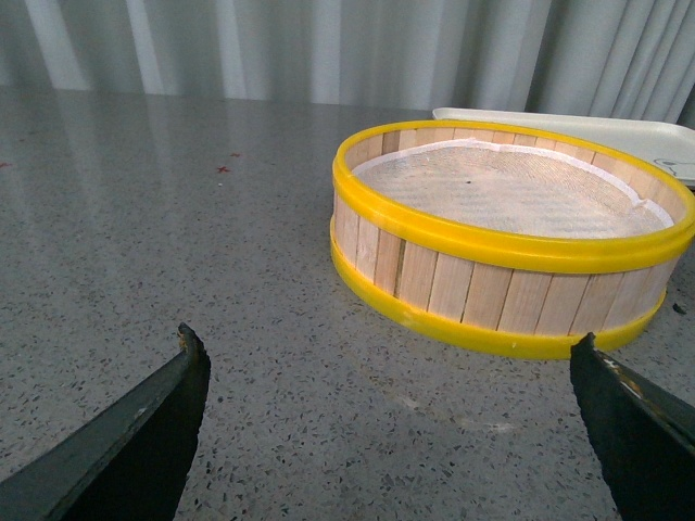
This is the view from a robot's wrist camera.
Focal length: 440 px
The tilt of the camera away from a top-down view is 59°.
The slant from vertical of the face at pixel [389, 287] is 2°.
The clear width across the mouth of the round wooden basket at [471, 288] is 8.3 inches.
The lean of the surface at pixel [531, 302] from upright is 0°.
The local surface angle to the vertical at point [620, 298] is 1°.
